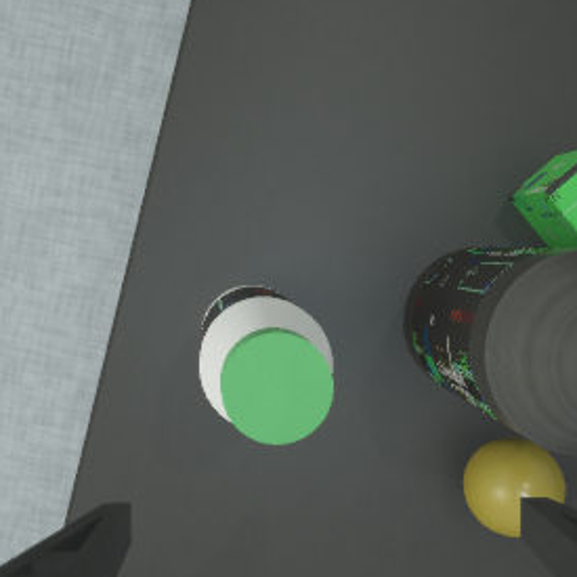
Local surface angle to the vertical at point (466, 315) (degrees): 0
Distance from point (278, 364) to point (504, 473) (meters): 0.147
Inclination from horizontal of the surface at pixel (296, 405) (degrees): 0
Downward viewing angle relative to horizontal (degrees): 83
